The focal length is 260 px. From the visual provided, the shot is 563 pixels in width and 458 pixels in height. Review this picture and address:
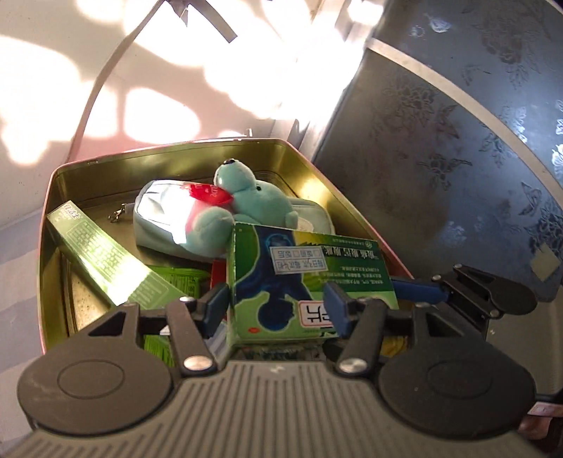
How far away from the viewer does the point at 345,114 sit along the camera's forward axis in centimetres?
43.9

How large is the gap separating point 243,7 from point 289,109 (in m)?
0.229

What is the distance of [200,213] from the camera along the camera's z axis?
0.595 feet

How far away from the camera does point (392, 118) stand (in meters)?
0.382

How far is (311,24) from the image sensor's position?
348 mm

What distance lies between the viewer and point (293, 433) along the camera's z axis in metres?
0.039

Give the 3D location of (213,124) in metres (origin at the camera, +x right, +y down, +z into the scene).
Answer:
(-0.098, -0.163, 0.389)

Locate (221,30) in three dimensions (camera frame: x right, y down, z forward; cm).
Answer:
(-7.0, -25.7, 26.6)

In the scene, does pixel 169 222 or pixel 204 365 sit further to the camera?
pixel 169 222

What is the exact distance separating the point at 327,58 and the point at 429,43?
0.594 feet

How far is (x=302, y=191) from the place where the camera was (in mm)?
350

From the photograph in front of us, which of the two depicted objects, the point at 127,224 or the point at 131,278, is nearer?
the point at 131,278

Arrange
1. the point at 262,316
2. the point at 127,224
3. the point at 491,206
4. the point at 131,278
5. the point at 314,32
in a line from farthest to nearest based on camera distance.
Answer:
the point at 314,32
the point at 491,206
the point at 127,224
the point at 131,278
the point at 262,316

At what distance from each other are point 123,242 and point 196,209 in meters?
0.121

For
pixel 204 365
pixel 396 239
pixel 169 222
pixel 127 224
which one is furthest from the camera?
pixel 396 239

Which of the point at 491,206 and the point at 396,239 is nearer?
the point at 491,206

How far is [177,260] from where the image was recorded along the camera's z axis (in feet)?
0.831

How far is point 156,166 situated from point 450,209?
440mm

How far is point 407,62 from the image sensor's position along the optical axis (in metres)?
0.318

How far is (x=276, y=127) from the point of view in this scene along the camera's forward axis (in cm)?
49.4

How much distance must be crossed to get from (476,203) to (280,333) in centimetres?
38.5

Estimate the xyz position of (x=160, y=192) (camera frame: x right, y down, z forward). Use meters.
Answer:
(-0.120, -0.037, 0.256)

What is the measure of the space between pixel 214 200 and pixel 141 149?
0.456ft
